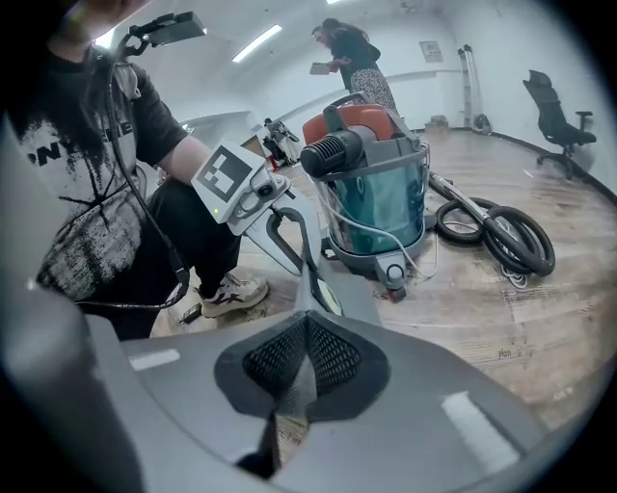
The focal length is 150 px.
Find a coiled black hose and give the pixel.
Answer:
[500,237]

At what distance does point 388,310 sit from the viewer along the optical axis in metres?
0.334

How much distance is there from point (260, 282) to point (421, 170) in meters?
0.609

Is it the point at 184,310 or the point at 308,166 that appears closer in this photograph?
the point at 308,166

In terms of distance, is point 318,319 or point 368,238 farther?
point 368,238

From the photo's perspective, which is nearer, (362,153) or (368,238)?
(362,153)

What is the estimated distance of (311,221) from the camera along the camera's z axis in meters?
0.194

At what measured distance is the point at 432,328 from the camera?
25.0 centimetres

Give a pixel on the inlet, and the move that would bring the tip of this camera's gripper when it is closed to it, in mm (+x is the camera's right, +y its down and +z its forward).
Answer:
(332, 155), offset (44, -182, 93)

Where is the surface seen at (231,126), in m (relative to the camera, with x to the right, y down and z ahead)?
(-2.535, -3.855, 3.823)

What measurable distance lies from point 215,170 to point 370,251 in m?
0.371

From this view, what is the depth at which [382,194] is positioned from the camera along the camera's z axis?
277mm

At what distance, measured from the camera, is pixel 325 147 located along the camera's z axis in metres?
0.195

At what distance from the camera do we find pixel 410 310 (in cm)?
30.7

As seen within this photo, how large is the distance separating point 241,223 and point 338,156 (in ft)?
0.575

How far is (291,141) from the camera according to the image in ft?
13.027

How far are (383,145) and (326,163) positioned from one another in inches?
4.76

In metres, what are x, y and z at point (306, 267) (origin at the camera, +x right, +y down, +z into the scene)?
(-0.002, 0.034, 0.188)

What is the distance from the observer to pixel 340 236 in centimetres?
40.5
